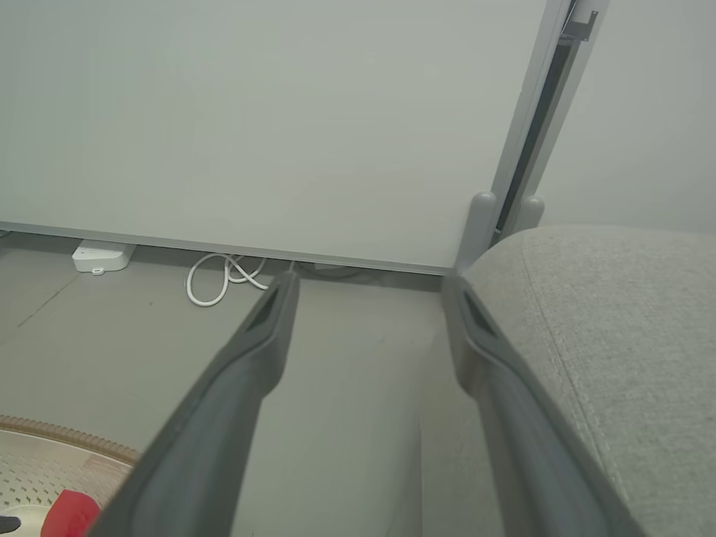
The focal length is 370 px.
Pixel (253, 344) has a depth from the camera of 0.079 meters.
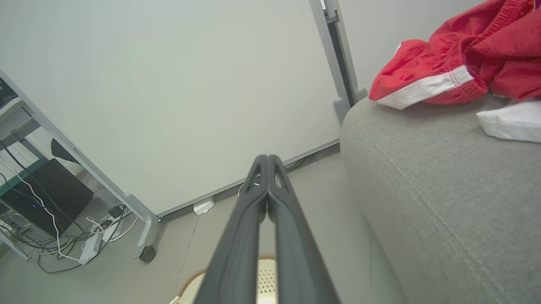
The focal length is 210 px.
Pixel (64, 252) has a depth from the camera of 1.238 meters.
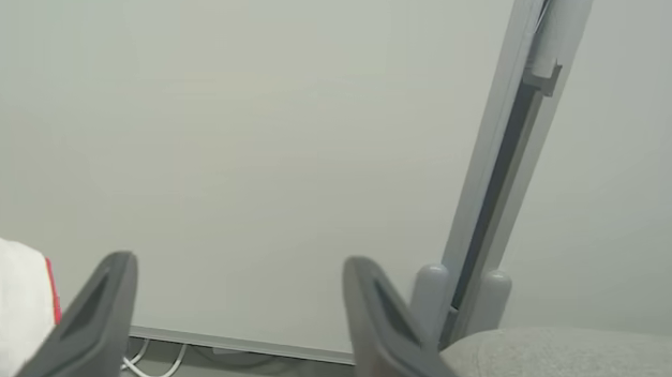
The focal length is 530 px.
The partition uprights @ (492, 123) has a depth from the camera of 0.648 meters.
